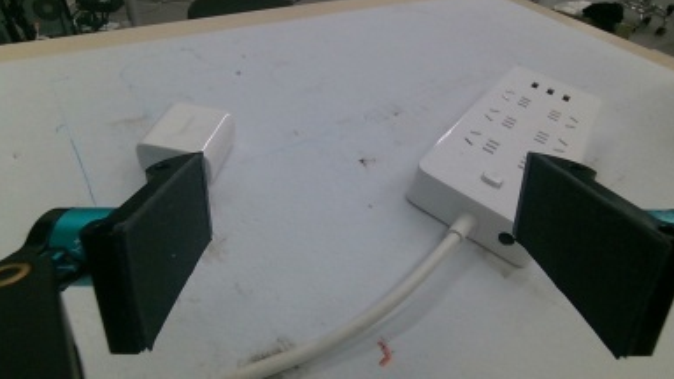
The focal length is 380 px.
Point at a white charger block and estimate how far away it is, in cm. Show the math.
Position in the image: (195, 128)
Edge pixels: (147, 132), (228, 150)
Size in pixels = √((228 − 147)² + (150 − 132)²) = 83 px
Physical size ≈ 5.0 cm
Depth = focal length × physical size / size in pixels = 380 × 5.0 / 83 = 22.9 cm
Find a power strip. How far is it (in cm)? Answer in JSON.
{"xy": [534, 114], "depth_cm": 30.4}
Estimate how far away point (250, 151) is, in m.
0.27
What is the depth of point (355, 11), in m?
0.52
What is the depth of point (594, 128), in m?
0.36
